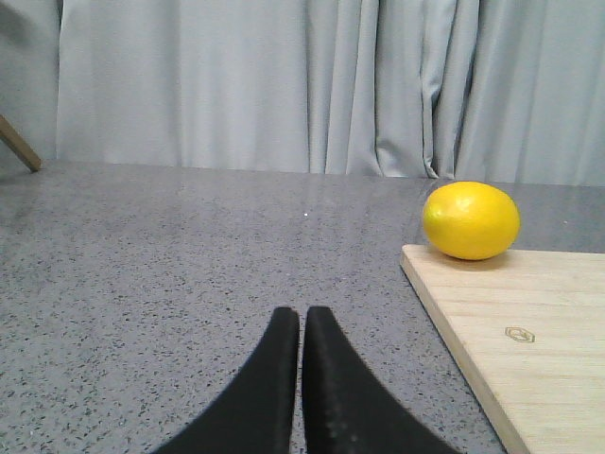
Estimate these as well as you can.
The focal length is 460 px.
Q: Say the depth of the lemon. I need it in cm. Number only.
A: 35.6
Q: Does the lemon fit in 3 centimeters of space side to side? Return a boolean.
A: false
Q: What depth does the camera see the wooden leg at? I need it in cm. Number only.
A: 59.0
Q: distance from the wooden leg seen at (x=19, y=144) to the lemon seen at (x=472, y=220)? I need it in cm. Number only.
A: 54.5
